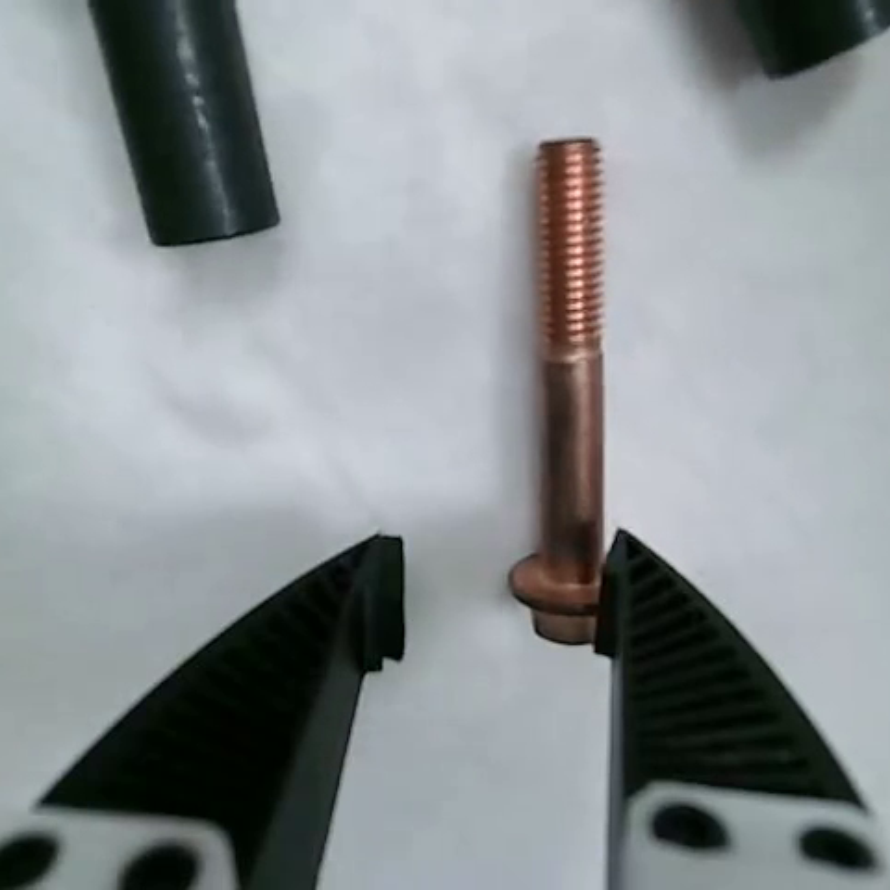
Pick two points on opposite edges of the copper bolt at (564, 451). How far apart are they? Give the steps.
Actual size ≈ 8.1 cm
Edges: (552, 641), (584, 139)
Apparent size = √((584 - 552)² + (641 - 139)²) = 503 px
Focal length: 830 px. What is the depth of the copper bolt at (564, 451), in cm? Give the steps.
Depth = focal length · actual size / apparent size = 830 · 8.1 / 503 = 13.4 cm
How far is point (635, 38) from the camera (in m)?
0.120
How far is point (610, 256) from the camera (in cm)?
13.0
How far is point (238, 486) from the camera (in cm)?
14.4
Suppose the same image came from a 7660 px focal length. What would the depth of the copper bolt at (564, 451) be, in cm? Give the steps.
Depth = focal length · actual size / apparent size = 7660 · 8.1 / 503 = 123.4 cm
